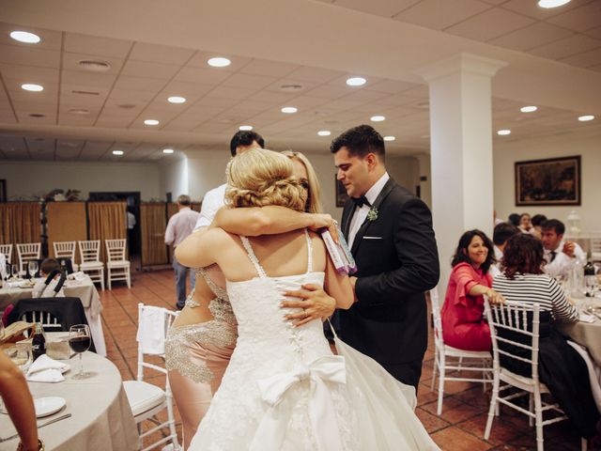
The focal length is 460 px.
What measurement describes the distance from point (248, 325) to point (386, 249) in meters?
0.75

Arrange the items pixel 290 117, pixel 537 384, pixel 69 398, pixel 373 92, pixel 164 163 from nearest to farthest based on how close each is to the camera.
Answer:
pixel 69 398 → pixel 537 384 → pixel 373 92 → pixel 290 117 → pixel 164 163

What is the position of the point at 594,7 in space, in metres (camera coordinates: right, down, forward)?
(2.34, -1.73, 3.66)

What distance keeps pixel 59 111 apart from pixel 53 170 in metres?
8.50

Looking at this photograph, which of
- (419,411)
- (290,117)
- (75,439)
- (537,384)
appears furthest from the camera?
(290,117)

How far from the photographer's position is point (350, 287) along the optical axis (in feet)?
5.70

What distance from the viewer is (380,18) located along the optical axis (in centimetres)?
379

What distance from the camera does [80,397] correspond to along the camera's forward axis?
1.70 meters

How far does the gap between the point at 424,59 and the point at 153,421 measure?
413 centimetres

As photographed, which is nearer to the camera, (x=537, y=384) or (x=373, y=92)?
(x=537, y=384)

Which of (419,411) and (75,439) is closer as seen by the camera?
(75,439)

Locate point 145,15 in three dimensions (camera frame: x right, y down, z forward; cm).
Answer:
(-120, -162, 356)

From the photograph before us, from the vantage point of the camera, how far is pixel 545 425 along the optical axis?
9.74 ft

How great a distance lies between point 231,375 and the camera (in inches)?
59.9

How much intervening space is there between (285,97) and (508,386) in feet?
14.7

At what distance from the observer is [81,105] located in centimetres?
654

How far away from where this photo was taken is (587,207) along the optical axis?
10.7 m

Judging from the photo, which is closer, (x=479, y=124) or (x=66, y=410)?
(x=66, y=410)

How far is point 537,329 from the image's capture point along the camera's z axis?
9.00 ft

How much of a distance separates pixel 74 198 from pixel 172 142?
2.46 meters

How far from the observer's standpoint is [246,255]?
1.50 metres

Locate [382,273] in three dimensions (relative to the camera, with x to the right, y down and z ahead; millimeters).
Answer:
(342, 201, 1920)

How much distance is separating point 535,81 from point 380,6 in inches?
124
